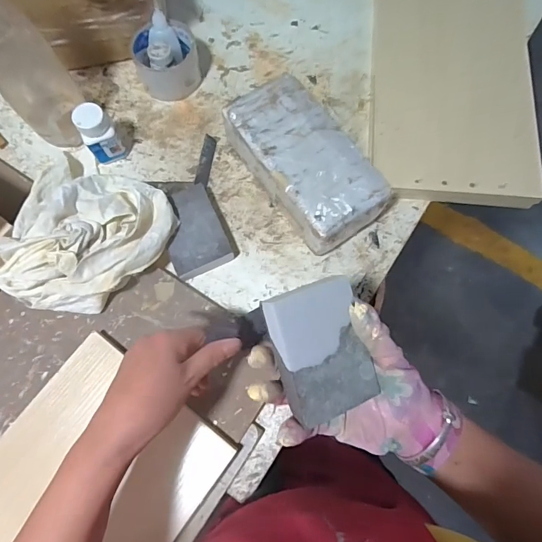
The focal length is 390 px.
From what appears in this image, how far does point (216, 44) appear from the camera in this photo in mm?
577

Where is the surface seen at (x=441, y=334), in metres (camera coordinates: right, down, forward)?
(0.609, 0.225, 1.421)

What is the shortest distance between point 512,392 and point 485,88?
1126mm

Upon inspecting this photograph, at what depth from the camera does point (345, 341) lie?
306mm

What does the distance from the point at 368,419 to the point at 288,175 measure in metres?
0.262

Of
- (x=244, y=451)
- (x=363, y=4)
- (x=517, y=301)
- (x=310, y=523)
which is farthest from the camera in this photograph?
(x=517, y=301)

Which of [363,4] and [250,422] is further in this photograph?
[363,4]

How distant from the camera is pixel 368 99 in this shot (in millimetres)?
547

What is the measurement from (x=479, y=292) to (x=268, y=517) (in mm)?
1269

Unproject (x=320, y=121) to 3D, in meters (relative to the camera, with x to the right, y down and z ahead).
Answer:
(0.057, -0.173, 0.454)

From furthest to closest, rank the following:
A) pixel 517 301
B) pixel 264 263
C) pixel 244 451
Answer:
pixel 517 301 > pixel 264 263 > pixel 244 451

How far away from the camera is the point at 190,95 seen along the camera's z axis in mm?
553

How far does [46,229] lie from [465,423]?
16.84 inches

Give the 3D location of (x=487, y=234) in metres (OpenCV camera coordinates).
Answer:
(0.759, -0.128, 1.391)

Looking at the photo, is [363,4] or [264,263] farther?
[363,4]

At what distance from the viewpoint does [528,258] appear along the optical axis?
1.461 metres

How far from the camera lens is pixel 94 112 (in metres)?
0.457

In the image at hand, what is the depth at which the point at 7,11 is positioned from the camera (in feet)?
1.277

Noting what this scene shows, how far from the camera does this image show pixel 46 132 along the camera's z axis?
1.652ft

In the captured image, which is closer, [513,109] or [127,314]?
[127,314]

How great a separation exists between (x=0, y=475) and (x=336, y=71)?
0.628 metres

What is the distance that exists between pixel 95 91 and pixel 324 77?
32.7 cm

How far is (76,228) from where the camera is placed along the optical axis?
0.411 meters
